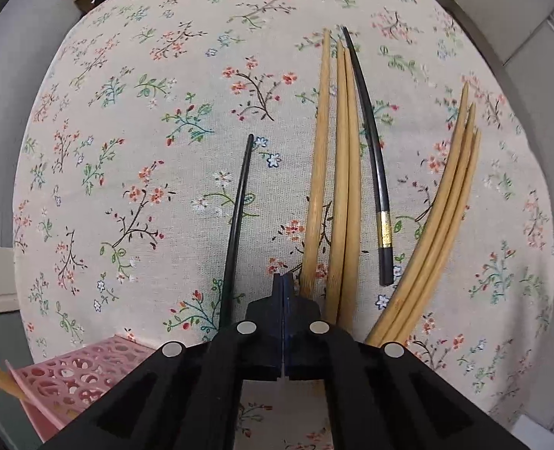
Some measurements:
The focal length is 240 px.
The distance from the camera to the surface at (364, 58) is 140 mm.
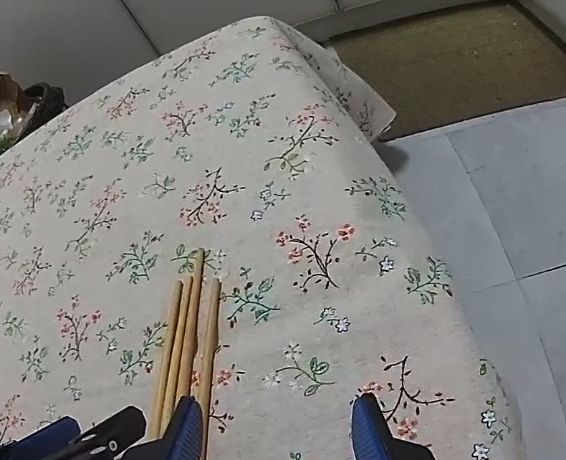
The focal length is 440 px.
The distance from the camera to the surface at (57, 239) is 400 mm.
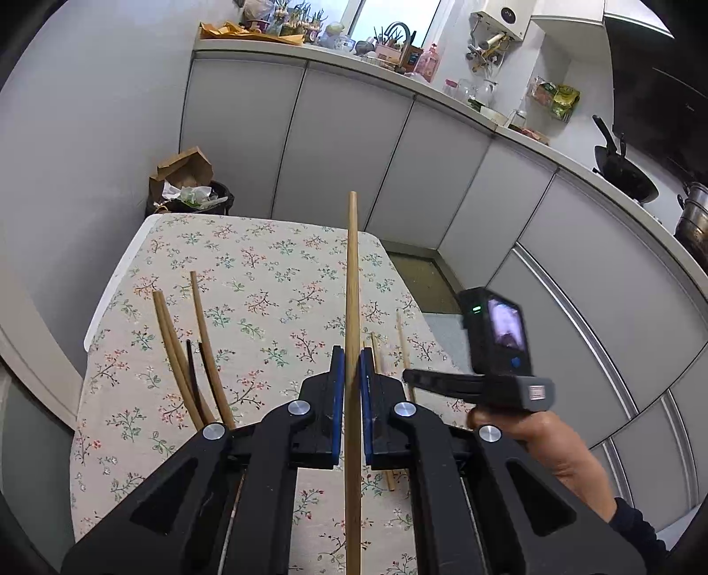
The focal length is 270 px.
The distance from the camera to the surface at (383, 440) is 70 mm.
